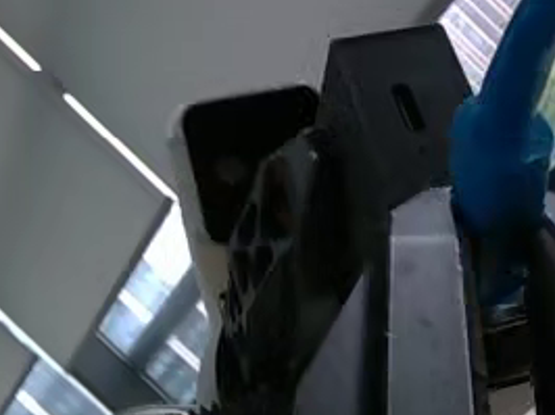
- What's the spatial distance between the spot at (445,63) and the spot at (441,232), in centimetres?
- 7.5 cm
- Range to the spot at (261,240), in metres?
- 0.171 m
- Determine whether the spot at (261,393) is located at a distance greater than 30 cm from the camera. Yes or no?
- no
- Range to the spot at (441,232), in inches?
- 3.2 in
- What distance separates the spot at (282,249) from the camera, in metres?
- 0.159 m
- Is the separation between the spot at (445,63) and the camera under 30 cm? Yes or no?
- yes
